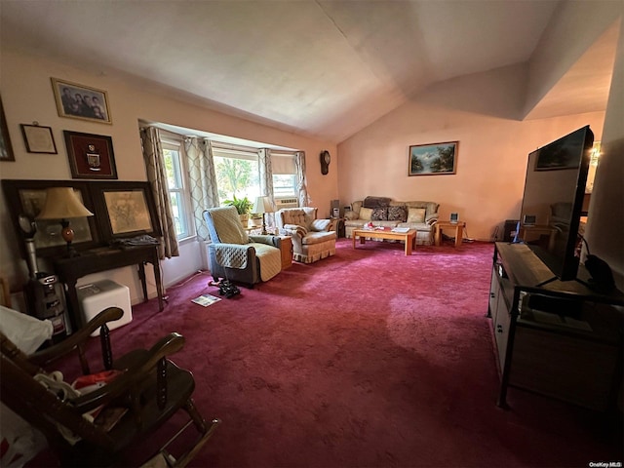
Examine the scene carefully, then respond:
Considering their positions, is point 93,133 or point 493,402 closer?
point 493,402

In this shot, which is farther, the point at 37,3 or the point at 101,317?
the point at 37,3

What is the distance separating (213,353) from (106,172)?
2038 mm

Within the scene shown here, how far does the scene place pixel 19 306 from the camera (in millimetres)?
2006

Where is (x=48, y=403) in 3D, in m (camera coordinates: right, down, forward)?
(-0.79, 0.51, 0.76)

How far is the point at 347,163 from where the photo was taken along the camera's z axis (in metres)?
6.51

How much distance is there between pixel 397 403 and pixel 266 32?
127 inches

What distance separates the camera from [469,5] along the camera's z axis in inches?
108

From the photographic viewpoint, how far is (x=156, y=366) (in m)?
1.05

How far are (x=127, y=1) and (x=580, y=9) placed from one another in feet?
12.0

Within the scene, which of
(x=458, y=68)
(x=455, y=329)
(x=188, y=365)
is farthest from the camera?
(x=458, y=68)

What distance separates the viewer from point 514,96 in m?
4.67

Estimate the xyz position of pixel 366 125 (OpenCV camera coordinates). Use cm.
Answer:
(128, -257, 605)

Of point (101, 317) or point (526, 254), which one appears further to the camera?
point (526, 254)

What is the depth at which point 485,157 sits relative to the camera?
16.7 ft

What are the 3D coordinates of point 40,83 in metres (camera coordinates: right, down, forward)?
(-2.17, -1.20, 2.04)

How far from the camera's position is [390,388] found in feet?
5.24

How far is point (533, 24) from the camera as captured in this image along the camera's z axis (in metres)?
3.23

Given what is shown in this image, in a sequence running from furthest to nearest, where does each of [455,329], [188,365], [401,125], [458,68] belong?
[401,125] → [458,68] → [455,329] → [188,365]

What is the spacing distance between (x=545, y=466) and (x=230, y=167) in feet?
15.2

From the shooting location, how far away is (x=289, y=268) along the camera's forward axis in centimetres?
389

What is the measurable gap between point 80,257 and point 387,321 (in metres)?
2.67

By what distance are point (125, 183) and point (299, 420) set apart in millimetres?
2702
